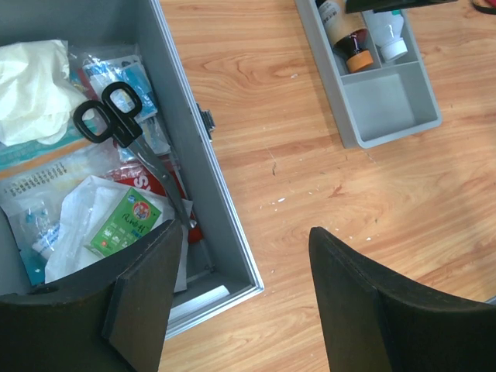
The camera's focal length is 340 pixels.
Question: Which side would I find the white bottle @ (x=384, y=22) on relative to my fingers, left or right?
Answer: right

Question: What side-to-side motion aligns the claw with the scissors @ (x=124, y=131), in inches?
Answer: Estimate: 4.1 inches to the left.

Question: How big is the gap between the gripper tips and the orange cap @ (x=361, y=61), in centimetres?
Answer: About 33.3 centimetres.

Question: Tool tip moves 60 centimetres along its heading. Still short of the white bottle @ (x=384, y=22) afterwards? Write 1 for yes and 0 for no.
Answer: 0

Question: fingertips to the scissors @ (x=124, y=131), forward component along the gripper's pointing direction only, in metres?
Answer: 0.136 metres ahead.

